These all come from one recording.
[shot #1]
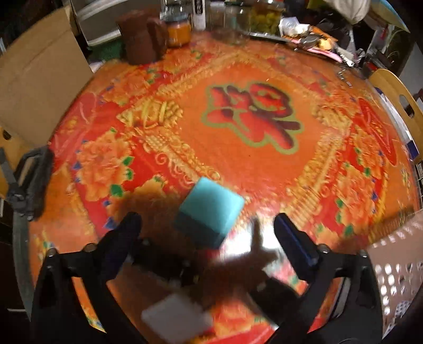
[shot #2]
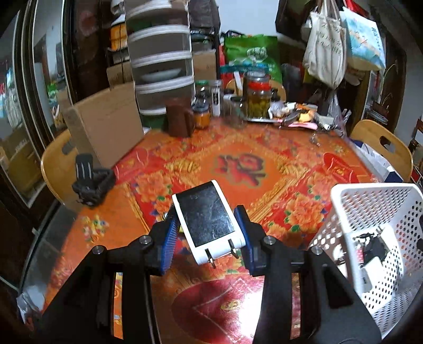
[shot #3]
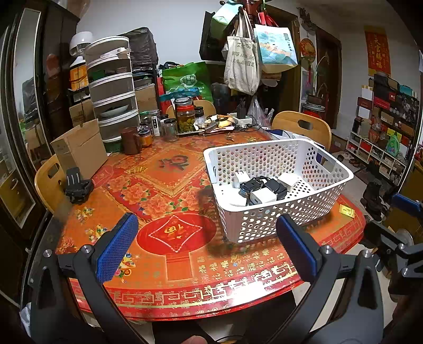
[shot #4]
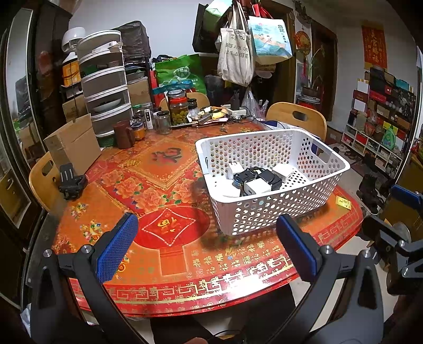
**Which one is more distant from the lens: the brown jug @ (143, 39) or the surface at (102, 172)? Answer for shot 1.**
brown jug @ (143, 39)

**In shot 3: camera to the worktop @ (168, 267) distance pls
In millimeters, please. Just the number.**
262

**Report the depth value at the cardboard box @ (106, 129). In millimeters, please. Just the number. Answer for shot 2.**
386

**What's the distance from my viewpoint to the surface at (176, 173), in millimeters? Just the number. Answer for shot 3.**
536

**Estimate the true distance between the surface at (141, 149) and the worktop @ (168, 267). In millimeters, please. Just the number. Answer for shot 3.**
578

